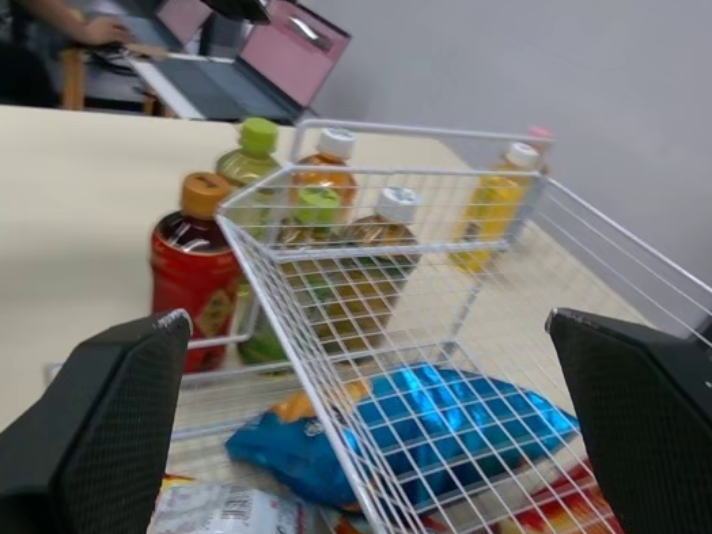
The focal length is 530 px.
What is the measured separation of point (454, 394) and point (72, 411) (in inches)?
10.34

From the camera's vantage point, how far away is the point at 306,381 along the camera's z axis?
181mm

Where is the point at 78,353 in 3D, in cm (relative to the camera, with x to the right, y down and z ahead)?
(-3.8, 1.2, 7.1)

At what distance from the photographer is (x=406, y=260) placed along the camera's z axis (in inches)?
15.16

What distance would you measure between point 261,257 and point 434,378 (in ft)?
0.39

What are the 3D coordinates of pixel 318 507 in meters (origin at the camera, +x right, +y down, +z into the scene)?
(-0.021, 0.137, 0.297)

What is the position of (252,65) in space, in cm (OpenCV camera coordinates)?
(-26.2, -50.6, 133.1)

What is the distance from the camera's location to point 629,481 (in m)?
0.08

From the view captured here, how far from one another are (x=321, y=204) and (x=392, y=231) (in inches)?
2.71

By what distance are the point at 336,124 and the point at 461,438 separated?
179mm

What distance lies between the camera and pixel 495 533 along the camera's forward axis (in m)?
0.27

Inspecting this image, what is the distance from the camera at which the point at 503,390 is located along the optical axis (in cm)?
31.6

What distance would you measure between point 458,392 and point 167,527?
6.75 inches

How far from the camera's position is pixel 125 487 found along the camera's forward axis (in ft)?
0.23

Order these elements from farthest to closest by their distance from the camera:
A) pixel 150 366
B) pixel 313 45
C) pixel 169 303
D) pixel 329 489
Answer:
pixel 313 45 → pixel 169 303 → pixel 329 489 → pixel 150 366

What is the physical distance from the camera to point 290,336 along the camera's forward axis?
202mm

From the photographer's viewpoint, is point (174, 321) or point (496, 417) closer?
point (174, 321)

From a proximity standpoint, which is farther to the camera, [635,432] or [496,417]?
[496,417]

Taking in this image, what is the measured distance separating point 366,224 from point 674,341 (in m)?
0.31

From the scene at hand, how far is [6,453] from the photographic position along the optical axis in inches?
2.21

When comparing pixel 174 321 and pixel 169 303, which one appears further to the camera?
pixel 169 303

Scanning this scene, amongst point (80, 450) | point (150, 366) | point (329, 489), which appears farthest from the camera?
point (329, 489)

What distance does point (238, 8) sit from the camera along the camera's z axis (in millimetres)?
338
